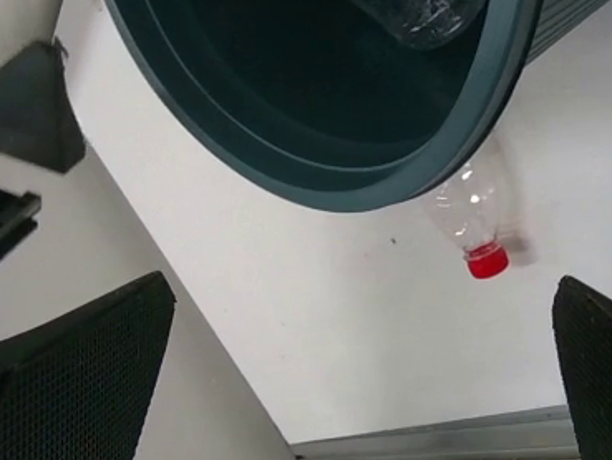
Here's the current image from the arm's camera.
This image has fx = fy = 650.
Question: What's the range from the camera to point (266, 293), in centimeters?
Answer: ~87.0 cm.

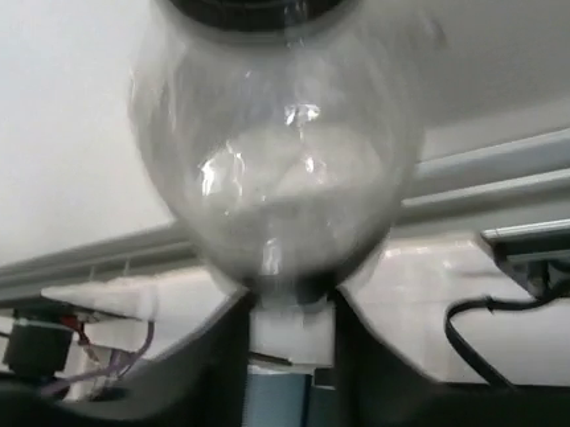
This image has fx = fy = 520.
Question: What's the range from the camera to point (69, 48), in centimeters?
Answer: ~15.3 cm.

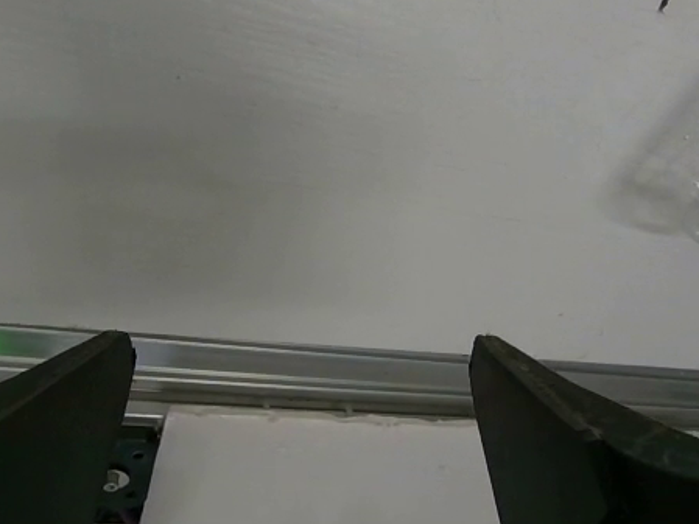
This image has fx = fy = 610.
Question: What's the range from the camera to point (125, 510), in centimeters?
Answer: ~37.9 cm.

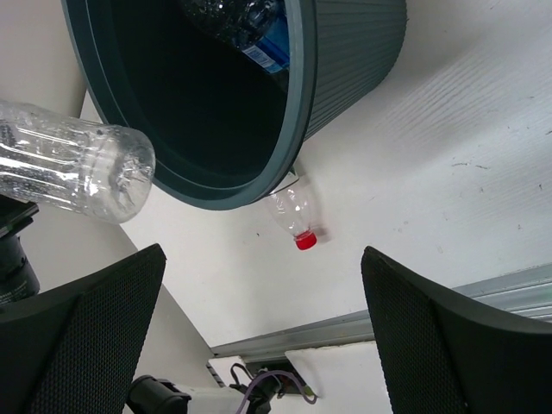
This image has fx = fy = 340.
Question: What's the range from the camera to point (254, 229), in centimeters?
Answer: ~63.6 cm.

